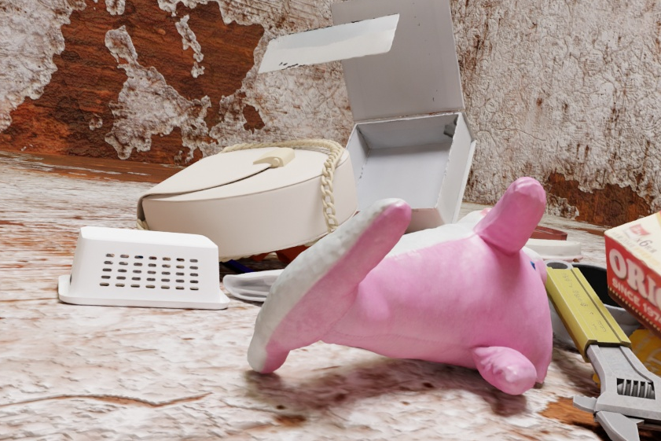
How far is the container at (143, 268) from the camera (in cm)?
58.8
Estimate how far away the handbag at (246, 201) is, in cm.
76.7
